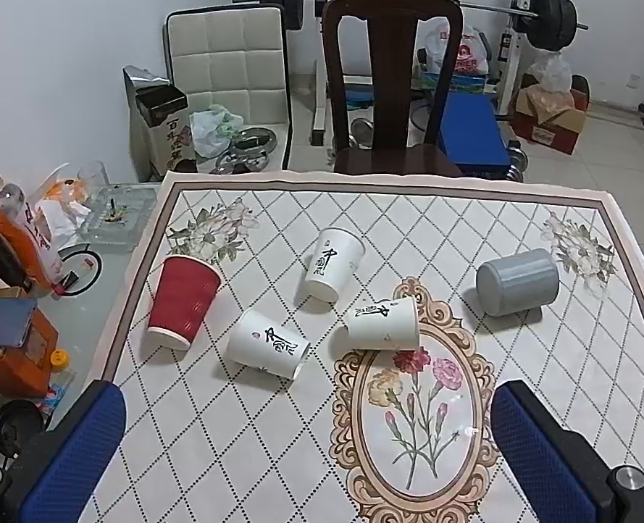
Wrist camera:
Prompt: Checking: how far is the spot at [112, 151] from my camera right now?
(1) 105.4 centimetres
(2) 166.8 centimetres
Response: (1)

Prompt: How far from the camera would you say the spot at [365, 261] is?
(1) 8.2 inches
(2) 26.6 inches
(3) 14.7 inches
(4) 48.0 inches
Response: (2)

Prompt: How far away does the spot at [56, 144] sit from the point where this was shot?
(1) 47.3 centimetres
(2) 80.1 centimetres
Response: (2)

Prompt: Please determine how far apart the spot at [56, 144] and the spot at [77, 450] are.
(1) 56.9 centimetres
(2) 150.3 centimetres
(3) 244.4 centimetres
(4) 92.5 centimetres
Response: (4)

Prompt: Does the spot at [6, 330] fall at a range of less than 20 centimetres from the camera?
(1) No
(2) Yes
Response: (1)

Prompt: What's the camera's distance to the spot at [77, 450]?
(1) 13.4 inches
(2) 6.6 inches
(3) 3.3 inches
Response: (3)

